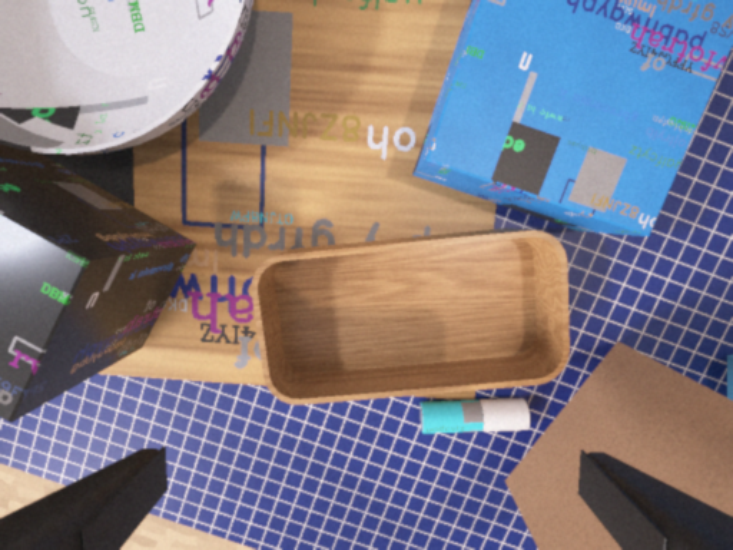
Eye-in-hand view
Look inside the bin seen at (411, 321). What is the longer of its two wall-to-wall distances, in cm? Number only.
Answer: 12.2
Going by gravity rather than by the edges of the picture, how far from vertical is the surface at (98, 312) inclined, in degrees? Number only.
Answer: 0
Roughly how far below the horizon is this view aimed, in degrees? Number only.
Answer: 81
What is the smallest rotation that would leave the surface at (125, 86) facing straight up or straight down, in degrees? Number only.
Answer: 28
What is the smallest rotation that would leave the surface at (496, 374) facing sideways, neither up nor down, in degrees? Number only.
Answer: 0
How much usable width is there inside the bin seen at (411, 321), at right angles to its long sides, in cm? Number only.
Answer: 5.9
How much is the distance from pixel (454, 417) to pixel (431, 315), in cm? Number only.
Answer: 4.8
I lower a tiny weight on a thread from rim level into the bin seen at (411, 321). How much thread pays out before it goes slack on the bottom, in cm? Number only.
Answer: 2.8
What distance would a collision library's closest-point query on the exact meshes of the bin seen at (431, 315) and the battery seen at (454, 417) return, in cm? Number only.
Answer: 1.6
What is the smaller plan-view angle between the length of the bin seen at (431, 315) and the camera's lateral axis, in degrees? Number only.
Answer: 6
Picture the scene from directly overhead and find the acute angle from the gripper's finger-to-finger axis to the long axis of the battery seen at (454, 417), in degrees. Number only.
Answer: 3
